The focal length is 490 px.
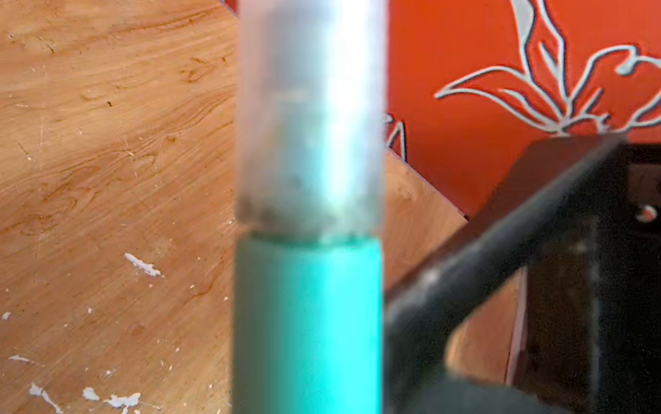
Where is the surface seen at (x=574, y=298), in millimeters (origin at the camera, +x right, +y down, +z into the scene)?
(49, 17, 109)

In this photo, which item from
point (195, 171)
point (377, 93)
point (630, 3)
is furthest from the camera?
point (630, 3)

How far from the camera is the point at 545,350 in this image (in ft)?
0.377

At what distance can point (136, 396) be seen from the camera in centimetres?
30.0

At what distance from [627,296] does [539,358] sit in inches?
0.91

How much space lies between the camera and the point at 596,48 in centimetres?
59.5

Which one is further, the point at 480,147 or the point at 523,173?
the point at 480,147

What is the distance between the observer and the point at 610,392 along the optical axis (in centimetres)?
11.1

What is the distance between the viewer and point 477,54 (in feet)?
2.120

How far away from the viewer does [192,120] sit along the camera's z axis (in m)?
0.477

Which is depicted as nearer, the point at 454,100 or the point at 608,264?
the point at 608,264

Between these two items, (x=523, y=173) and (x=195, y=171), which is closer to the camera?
(x=523, y=173)

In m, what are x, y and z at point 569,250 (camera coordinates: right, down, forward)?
(0.048, 0.008, 0.108)

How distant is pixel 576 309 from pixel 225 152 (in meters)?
0.405

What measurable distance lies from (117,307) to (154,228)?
7.0 centimetres

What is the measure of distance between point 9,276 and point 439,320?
309 mm

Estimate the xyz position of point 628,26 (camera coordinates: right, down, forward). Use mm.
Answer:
(333, -193, 574)

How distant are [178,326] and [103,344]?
52mm

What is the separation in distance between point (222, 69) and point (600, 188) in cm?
51.4

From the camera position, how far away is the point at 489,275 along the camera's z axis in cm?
8.4

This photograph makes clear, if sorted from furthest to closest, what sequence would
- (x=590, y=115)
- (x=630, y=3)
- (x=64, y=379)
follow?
(x=590, y=115)
(x=630, y=3)
(x=64, y=379)

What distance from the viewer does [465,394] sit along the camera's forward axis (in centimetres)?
8.2

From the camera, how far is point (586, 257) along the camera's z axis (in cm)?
10.6
